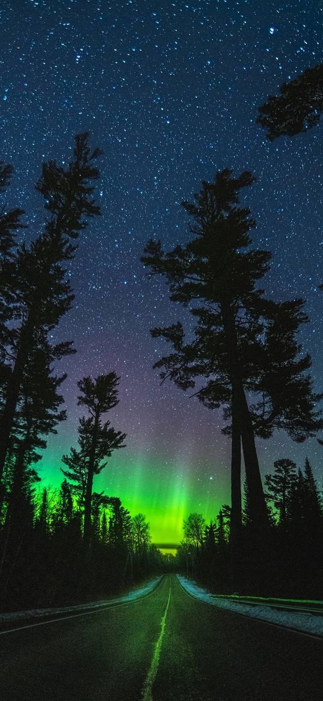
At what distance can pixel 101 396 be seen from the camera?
29516 millimetres

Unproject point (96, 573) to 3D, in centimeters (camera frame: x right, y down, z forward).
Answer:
(-431, 1477, 2217)

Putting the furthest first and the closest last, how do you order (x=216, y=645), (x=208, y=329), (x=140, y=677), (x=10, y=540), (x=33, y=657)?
(x=208, y=329)
(x=10, y=540)
(x=216, y=645)
(x=33, y=657)
(x=140, y=677)

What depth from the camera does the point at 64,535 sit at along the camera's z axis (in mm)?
18062

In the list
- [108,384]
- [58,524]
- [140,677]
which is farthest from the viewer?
[108,384]

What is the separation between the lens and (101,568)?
78.6ft

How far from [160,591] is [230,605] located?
23.9m

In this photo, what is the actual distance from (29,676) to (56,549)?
14825 millimetres

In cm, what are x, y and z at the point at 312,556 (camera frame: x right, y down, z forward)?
(847, 1155, 1875)

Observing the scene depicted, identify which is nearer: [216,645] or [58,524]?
[216,645]

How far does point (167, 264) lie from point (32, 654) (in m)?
13.3

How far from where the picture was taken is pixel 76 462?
2828 centimetres

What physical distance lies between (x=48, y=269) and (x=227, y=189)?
10073 mm

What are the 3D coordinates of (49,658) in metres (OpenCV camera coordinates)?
(-1.41, 3.87, 4.20)

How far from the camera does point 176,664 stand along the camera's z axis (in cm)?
412

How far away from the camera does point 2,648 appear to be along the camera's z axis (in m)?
4.79

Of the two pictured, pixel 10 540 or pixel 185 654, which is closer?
pixel 185 654

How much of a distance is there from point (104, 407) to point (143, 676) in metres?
26.6

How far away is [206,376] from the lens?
15898mm

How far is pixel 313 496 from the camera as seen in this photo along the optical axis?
82.2 ft

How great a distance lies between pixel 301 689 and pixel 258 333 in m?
12.8

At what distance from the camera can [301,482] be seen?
32250mm

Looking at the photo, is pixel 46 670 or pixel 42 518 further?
pixel 42 518
